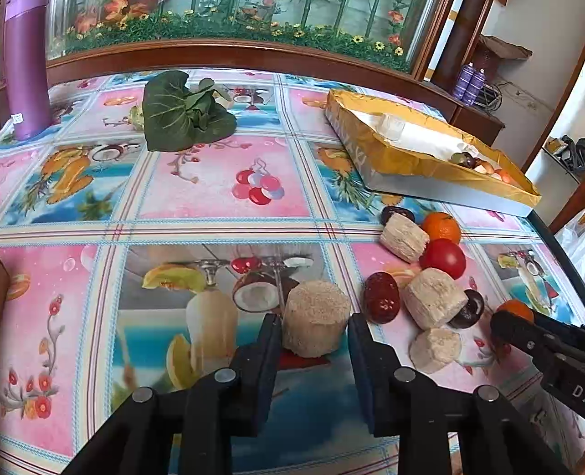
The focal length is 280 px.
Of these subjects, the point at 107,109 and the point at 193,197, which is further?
the point at 107,109

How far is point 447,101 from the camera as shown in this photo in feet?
3.569

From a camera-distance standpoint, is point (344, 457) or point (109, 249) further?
point (109, 249)

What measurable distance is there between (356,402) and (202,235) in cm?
13.0

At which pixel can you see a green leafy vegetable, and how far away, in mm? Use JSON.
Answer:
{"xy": [184, 112], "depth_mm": 231}

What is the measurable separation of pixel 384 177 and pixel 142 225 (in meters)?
0.193

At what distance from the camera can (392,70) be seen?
42.39 inches

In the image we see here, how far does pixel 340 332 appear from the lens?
11.4cm

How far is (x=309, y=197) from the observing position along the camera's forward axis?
0.709 feet

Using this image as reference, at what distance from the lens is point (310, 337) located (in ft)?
0.375

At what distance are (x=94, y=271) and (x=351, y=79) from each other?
1226mm

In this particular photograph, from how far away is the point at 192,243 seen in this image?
16.4cm

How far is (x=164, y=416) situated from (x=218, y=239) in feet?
0.390

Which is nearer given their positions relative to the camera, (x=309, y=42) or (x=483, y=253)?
(x=483, y=253)

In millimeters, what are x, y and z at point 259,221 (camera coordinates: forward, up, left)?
(188, 11, 22)

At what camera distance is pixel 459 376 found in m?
0.130

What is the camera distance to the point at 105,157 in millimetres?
211

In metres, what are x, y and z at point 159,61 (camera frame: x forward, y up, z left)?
(0.844, 0.683, 0.529)

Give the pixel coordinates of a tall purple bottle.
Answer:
(27, 60)
